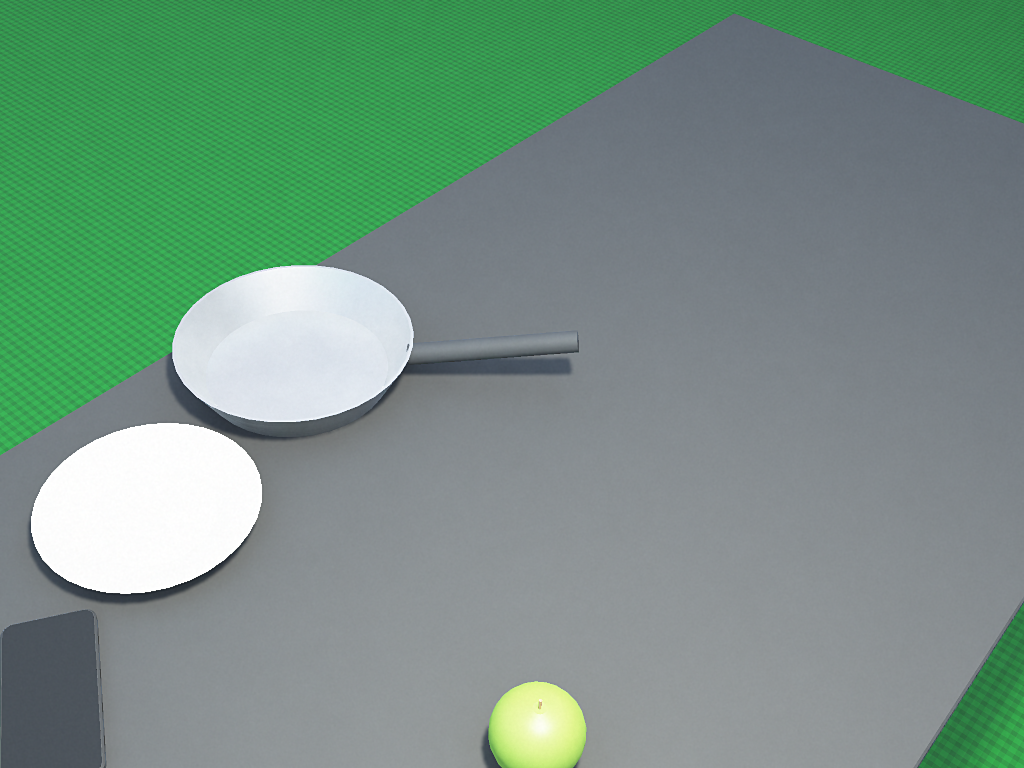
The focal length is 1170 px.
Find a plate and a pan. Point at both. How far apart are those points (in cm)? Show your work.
Plate: at (146, 508), depth ≈ 105.9 cm
Pan: at (314, 348), depth ≈ 122.7 cm
Difference in the image plane ≈ 19.5 cm
Depth difference = 122.7 - 105.9 = 16.8 cm
Straight-line distance = √(difference in the image plane² + depth difference²) = √(19.5² + 16.8²) = 25.7 cm
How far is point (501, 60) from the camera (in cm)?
349.2
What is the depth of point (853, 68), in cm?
173.3
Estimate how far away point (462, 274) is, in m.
1.335
